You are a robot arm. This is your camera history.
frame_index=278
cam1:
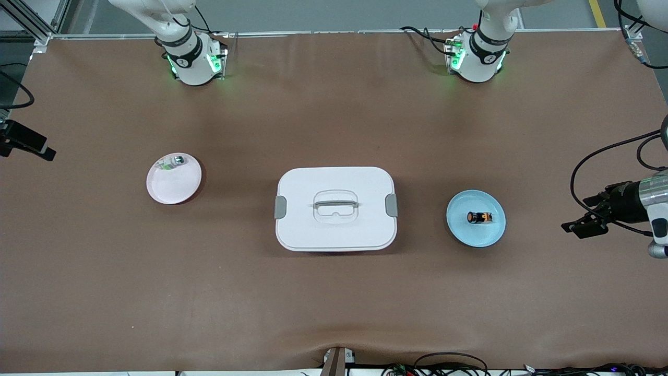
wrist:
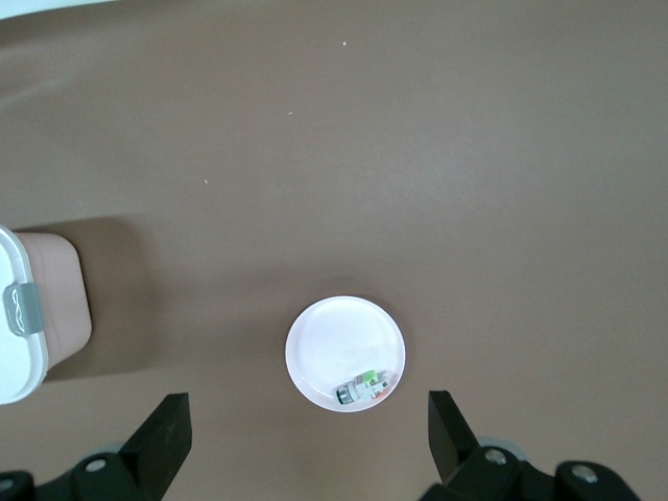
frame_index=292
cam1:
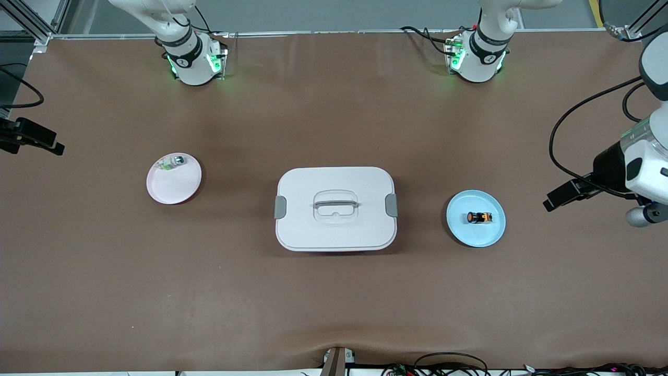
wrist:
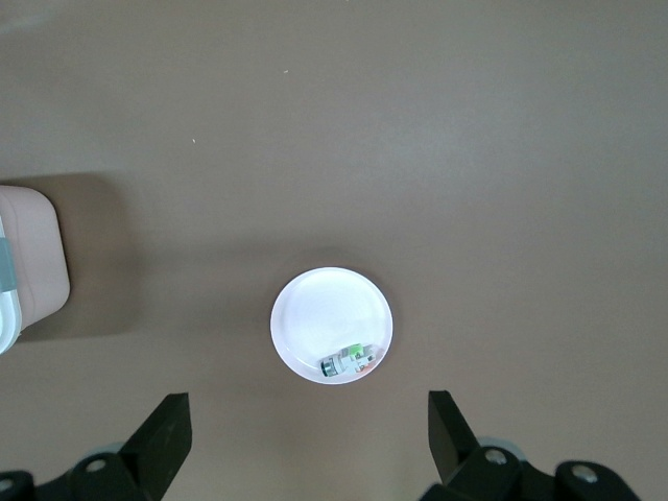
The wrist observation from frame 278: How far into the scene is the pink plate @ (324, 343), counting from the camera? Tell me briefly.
Roughly 0.633 m from the viewpoint.

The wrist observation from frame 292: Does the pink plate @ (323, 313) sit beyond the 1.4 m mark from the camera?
no

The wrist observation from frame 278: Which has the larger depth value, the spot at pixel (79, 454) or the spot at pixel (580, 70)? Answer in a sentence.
The spot at pixel (79, 454) is deeper.

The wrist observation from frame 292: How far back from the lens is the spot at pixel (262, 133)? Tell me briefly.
Somewhere near 0.587 m.

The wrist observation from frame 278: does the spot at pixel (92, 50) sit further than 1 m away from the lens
no

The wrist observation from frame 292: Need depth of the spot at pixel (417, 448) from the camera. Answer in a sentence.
The spot at pixel (417, 448) sits about 0.651 m away.

